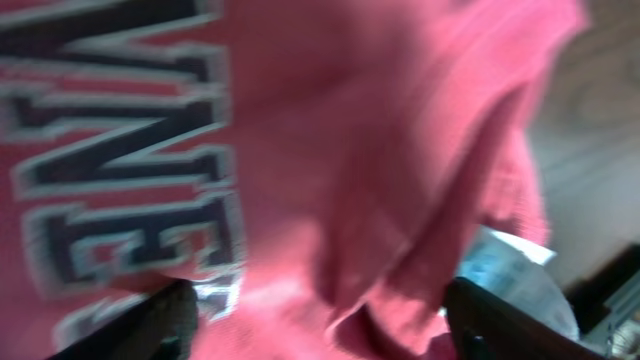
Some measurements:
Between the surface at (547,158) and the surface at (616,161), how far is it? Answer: Straight line: 10.4 cm.
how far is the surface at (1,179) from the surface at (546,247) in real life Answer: About 33.2 cm.
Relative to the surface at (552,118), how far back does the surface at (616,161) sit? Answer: Approximately 5.6 cm.
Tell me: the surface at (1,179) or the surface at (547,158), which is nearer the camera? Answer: The surface at (1,179) is nearer.
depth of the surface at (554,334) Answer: The surface at (554,334) sits about 6.2 cm away.
